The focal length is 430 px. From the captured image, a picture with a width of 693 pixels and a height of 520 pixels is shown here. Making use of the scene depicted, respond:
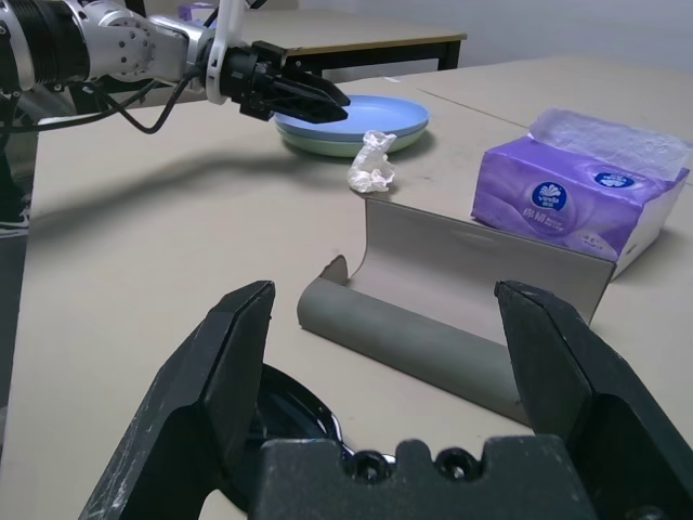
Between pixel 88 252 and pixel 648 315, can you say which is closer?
pixel 648 315

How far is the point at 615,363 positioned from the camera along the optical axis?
0.083 metres

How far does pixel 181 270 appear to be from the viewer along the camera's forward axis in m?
0.305

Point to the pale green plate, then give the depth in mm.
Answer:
[325, 140], 461 mm

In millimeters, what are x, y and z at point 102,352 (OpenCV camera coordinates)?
(-135, 52, 239)

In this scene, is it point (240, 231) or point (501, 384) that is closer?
point (501, 384)

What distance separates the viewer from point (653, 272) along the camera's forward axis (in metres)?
0.310

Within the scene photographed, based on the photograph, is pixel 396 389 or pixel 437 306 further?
pixel 437 306

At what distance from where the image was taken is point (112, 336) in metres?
0.250

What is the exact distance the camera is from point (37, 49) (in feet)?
0.991

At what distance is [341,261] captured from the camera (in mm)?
280

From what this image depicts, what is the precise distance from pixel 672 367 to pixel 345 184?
298mm

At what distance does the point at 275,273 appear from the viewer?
0.996 feet

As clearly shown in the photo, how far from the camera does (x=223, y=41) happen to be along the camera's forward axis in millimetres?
381

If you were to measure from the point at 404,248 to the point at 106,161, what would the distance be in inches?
14.30

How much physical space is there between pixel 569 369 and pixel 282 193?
0.353m

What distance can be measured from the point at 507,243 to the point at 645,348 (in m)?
0.100

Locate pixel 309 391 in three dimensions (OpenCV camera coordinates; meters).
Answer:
(-0.016, 0.064, 0.205)
